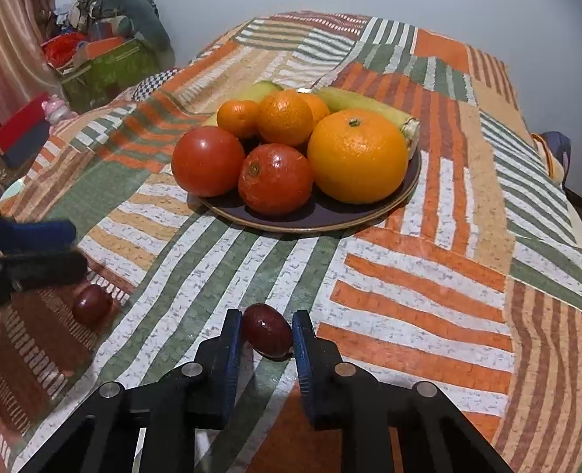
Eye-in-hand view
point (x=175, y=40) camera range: 114 centimeters
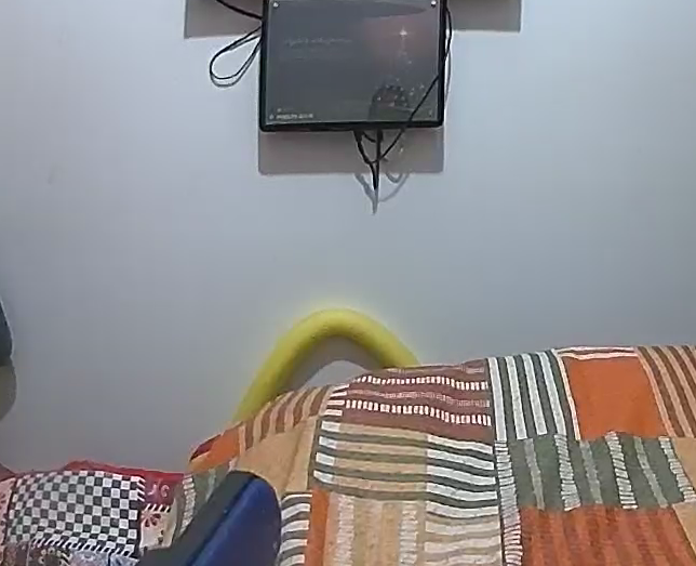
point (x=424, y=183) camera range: 148 centimeters
